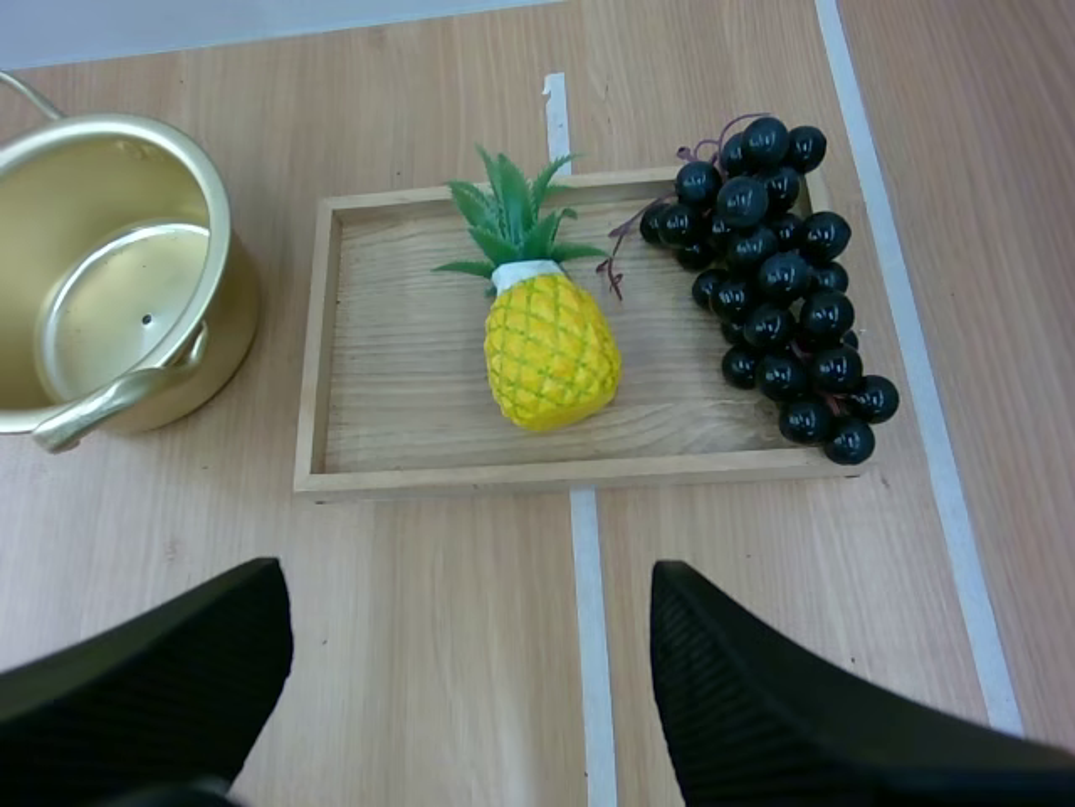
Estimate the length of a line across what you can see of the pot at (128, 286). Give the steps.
Actual size ≈ 15.2 cm
Edge pixels: (129, 116), (129, 431)
Size in the image = 431 - 116 = 315 px
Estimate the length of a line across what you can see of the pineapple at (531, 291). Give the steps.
Actual size ≈ 13.2 cm
Edge pixels: (479, 147), (577, 419)
Size in the image = √((577 - 479)² + (419 - 147)²) = 289 px
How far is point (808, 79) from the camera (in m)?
0.368
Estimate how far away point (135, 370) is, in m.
0.264
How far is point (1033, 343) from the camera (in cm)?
30.9
